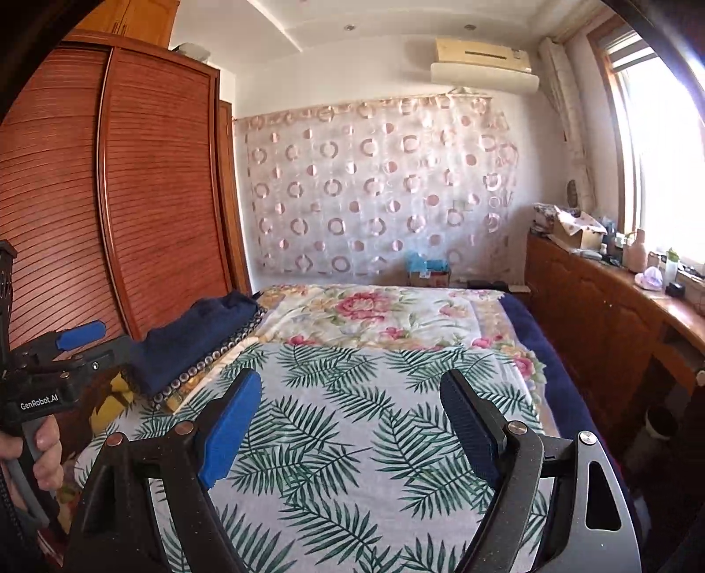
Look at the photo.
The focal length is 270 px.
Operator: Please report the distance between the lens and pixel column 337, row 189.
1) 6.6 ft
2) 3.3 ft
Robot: 1) 6.6 ft
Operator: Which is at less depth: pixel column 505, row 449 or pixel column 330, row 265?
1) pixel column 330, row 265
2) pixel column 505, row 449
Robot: 2) pixel column 505, row 449
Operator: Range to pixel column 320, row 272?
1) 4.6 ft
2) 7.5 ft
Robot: 2) 7.5 ft
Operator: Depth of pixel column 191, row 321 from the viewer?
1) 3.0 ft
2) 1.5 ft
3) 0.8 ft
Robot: 2) 1.5 ft
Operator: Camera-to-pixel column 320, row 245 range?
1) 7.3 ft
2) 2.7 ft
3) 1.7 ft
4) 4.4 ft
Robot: 1) 7.3 ft
